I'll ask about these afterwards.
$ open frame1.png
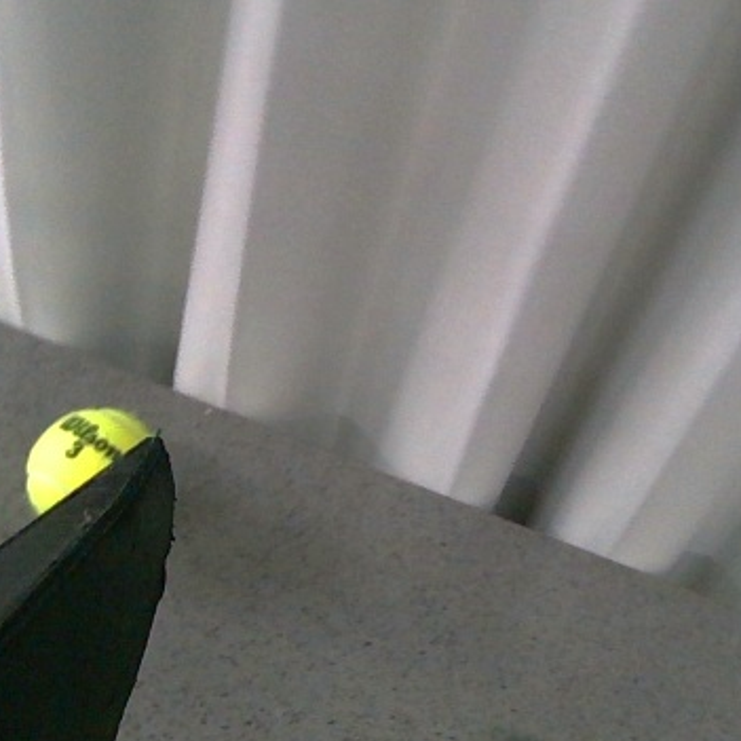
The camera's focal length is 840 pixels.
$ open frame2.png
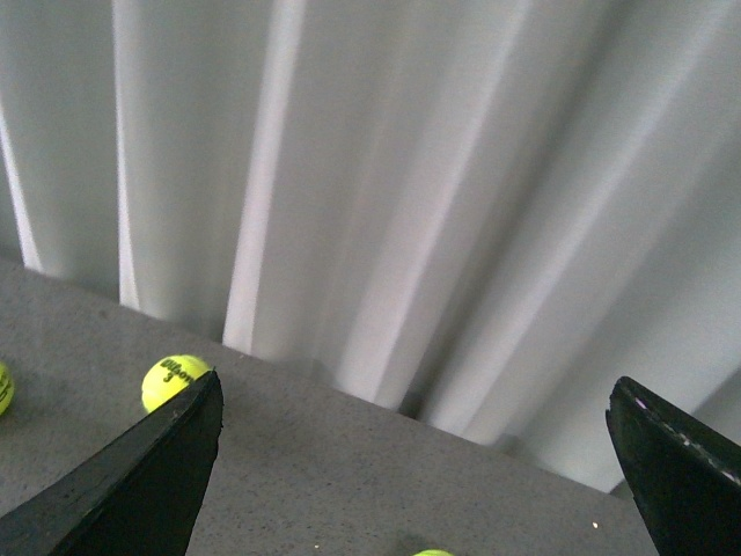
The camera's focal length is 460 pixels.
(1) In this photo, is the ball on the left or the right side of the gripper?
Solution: Left
